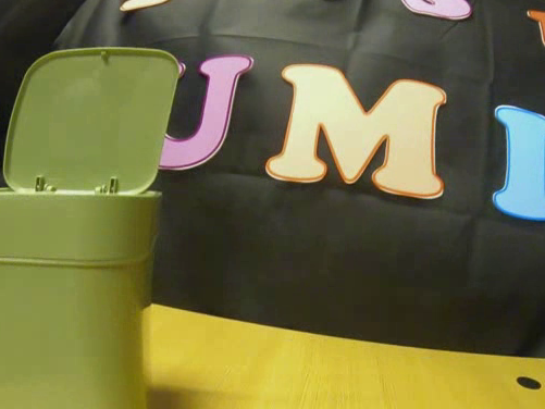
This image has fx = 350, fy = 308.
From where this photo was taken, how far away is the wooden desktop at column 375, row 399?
roughly 40.0 centimetres
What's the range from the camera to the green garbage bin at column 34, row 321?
roughly 17.3 centimetres
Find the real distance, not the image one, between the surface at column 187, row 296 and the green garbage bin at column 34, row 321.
roughly 58.7 centimetres
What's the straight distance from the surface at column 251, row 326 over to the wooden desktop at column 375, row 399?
roughly 31.0 centimetres
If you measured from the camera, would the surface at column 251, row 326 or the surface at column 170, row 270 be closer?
the surface at column 251, row 326
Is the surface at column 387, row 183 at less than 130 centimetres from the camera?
yes
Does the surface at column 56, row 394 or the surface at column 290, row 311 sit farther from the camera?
the surface at column 290, row 311
